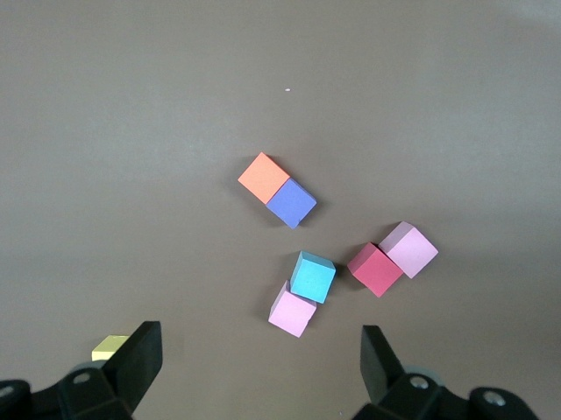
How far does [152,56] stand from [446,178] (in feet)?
1.813

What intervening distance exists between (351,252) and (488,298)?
0.877 feet

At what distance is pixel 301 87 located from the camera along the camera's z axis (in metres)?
0.580

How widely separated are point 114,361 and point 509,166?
26.26 inches

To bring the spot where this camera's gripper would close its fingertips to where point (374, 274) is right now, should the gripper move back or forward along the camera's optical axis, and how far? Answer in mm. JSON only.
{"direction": "forward", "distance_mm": 391}

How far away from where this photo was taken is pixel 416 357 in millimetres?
634

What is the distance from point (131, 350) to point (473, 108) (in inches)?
25.05

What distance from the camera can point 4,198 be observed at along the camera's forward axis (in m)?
0.617

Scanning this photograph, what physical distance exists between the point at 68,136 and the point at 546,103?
83.1cm

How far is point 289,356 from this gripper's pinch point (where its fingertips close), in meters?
0.521

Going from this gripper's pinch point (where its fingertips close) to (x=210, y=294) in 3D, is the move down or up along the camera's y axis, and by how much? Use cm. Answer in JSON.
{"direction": "down", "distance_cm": 8.8}

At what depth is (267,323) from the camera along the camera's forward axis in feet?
2.080

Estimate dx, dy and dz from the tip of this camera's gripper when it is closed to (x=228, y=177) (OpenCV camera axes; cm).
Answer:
(-8.7, -12.7, 43.8)

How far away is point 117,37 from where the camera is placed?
1.893 ft

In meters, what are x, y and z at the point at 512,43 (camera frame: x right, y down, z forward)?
(0.382, -0.285, 0.562)

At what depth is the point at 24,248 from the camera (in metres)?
0.628

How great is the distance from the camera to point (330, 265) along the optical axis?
580 mm

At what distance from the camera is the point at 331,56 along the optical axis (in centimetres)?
57.2

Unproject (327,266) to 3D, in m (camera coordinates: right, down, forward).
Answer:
(0.073, 0.088, 0.566)

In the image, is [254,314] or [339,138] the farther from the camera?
[254,314]

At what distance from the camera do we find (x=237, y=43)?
57.3 cm

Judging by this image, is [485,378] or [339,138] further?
[485,378]

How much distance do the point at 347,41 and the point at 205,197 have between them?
1.186 feet

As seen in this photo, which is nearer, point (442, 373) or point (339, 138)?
point (339, 138)

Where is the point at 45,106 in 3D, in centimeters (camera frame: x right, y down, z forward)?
(-42.1, -19.0, 59.5)
